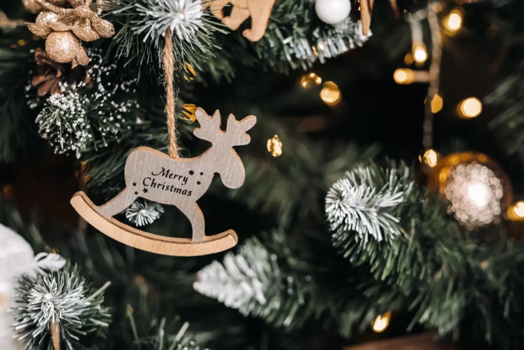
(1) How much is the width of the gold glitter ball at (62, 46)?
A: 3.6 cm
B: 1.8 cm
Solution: B: 1.8 cm
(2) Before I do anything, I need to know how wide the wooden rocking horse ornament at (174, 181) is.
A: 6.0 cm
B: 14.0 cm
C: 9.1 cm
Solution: C: 9.1 cm
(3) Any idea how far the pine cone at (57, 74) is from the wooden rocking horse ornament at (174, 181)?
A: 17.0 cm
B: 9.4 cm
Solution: B: 9.4 cm
